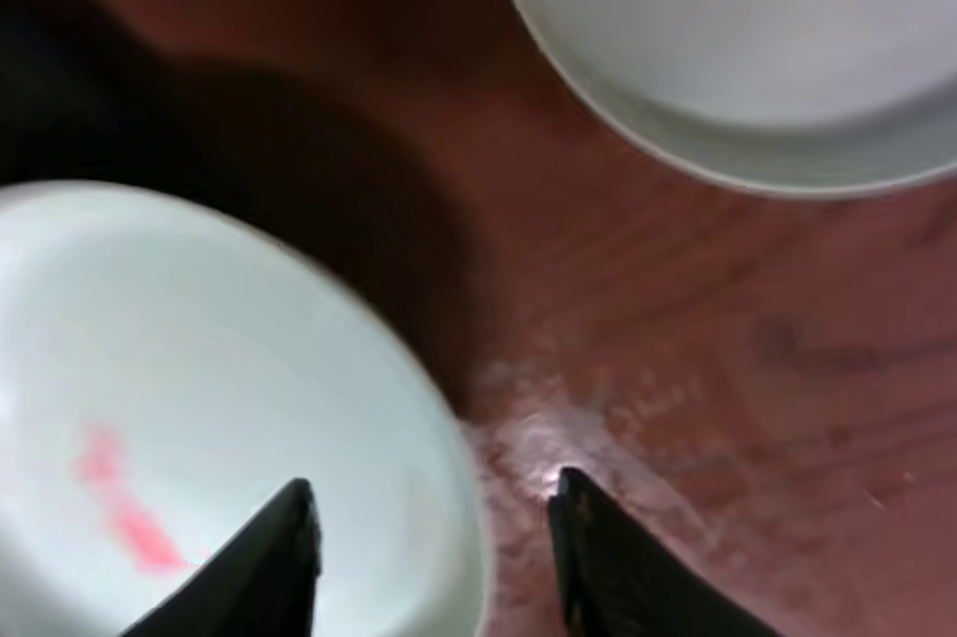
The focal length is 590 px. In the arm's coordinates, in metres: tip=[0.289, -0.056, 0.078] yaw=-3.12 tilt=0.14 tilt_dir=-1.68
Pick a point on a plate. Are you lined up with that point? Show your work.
Plate: at (128, 370)
Going straight down, the gripper lands at: (416, 337)
Error right in the picture ≈ -0.083 m
Error up in the picture ≈ -0.005 m
Picture right, in the arm's axes = (cos(yaw), sin(yaw)) = (cos(-3.12), sin(-3.12)) = (-1.000, -0.022)
Picture up, in the arm's axes = (-sin(yaw), cos(yaw)) = (0.022, -1.000)
Move = error right * picture right + error up * picture up = -0.083 * (-1.000, -0.022) + (-0.005) * (0.022, -1.000) = (0.083, 0.007) m
Goal = tip + move = (0.289, -0.056) + (0.083, 0.007) = (0.372, -0.049) m
Distance to move = sqrt(0.083^2 + 0.007^2) = 0.083 m
Lined up (within 0.02 m)? 0.083 >= 0.02, so no
